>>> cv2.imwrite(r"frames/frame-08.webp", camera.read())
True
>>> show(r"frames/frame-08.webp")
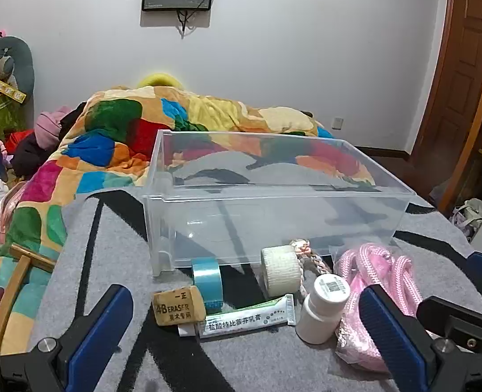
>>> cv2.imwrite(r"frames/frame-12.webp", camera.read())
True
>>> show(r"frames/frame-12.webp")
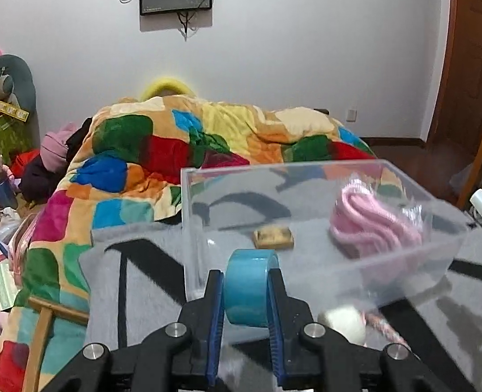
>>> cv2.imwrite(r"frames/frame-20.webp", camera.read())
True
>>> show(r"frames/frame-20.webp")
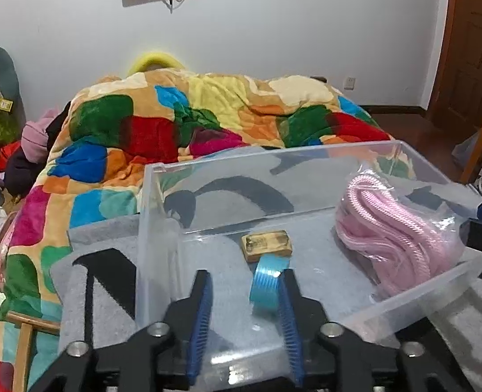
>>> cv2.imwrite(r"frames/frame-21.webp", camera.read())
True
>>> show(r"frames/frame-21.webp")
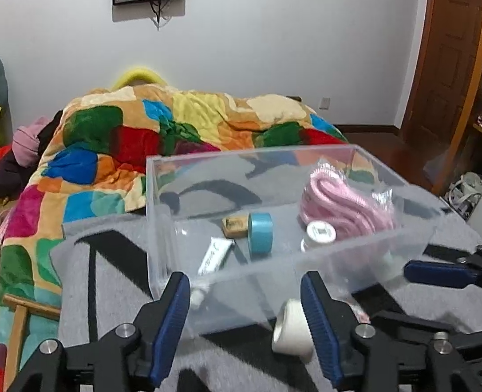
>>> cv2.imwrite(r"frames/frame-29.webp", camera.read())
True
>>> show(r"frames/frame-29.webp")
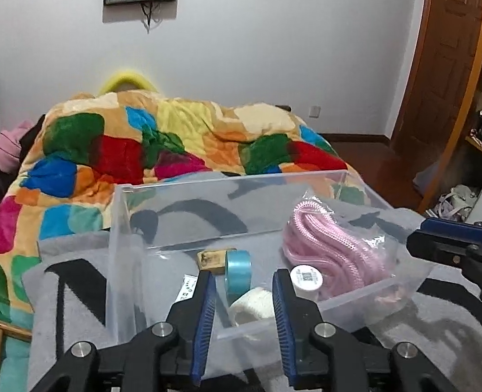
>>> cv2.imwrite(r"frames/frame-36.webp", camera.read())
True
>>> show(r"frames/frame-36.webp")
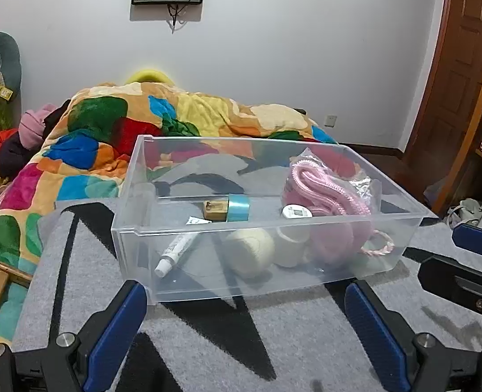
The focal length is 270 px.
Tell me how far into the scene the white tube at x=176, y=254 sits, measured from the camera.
15.9 centimetres
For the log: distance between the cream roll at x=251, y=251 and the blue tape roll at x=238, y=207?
7.4 centimetres
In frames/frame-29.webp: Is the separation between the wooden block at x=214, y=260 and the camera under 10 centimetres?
no
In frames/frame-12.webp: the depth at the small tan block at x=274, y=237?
28.0 centimetres
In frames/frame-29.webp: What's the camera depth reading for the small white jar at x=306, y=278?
18.9 centimetres
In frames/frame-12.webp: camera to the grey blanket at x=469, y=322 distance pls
17.6 centimetres
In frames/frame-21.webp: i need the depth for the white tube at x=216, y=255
23.7 centimetres
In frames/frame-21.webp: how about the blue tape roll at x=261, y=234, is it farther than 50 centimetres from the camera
no
